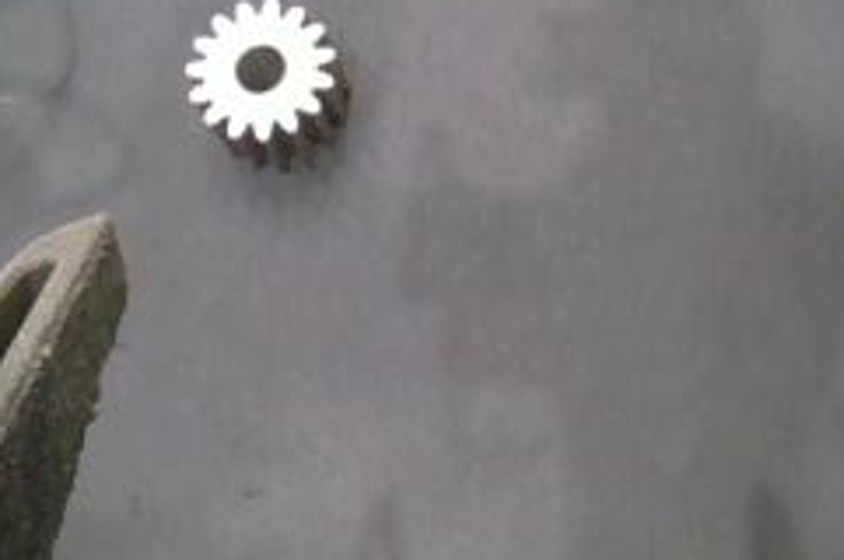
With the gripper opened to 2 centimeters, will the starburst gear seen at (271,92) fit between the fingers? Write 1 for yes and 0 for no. 0
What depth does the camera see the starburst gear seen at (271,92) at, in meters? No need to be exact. about 0.32 meters
